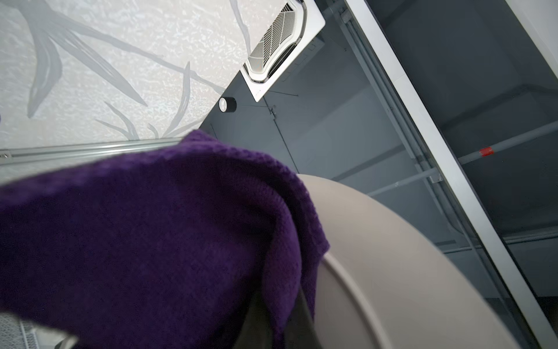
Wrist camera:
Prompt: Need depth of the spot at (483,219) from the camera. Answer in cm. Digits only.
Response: 113.5

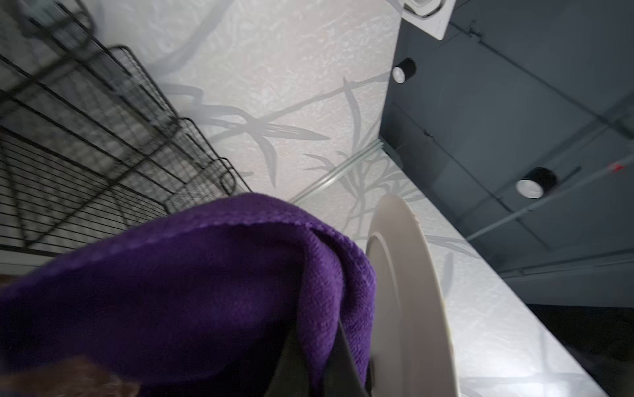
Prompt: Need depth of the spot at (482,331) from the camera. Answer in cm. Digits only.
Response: 68.5

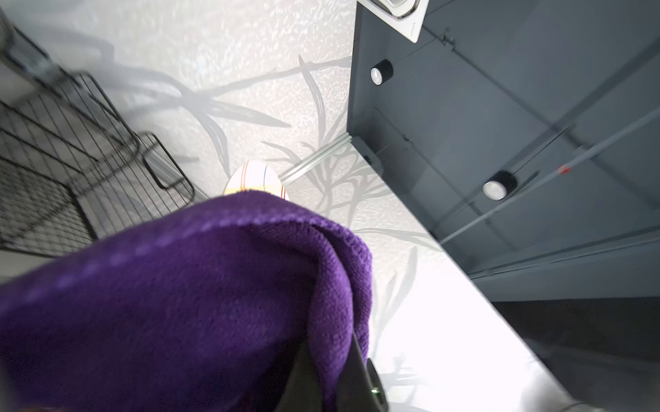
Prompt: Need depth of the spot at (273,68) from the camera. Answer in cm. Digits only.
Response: 53.7

